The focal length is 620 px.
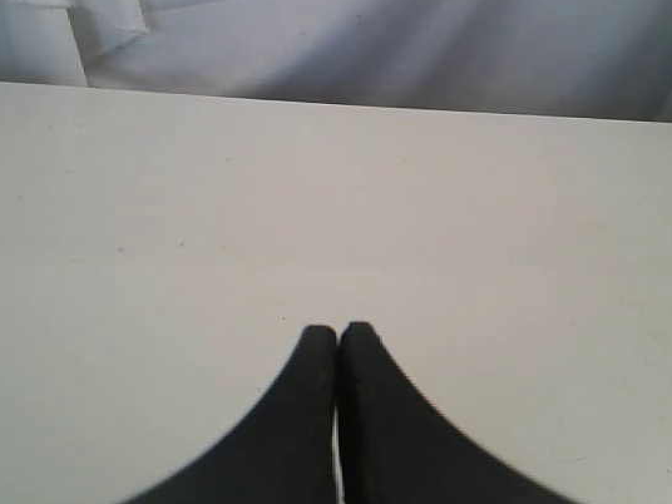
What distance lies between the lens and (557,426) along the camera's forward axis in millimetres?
337

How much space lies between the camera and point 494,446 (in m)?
0.325

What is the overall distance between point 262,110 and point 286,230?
23.5 centimetres

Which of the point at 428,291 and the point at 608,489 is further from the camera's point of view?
the point at 428,291

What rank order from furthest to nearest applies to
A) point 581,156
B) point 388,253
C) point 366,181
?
point 581,156, point 366,181, point 388,253

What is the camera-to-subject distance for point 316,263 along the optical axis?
44.1cm

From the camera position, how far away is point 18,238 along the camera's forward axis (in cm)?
45.0

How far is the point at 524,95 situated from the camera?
2.907 feet

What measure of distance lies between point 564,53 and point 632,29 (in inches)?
3.45

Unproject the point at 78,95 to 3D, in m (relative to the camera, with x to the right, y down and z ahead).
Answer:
(-0.281, -0.170, 0.670)

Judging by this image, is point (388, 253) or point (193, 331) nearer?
point (193, 331)

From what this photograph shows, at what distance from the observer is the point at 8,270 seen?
0.420 meters

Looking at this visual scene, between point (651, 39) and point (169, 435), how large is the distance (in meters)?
0.813

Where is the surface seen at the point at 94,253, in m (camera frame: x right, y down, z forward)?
(-0.171, 0.001, 0.439)

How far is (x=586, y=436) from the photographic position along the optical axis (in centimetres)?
33.3

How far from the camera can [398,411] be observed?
84 millimetres

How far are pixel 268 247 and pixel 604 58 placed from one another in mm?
633

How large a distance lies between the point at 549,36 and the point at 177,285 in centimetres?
65.3

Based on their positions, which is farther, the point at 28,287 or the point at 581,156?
the point at 581,156

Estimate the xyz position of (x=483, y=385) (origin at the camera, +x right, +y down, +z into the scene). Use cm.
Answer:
(8.4, 7.6, 35.7)

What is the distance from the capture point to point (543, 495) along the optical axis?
63 millimetres

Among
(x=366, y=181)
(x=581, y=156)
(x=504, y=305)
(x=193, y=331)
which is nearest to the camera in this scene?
(x=193, y=331)
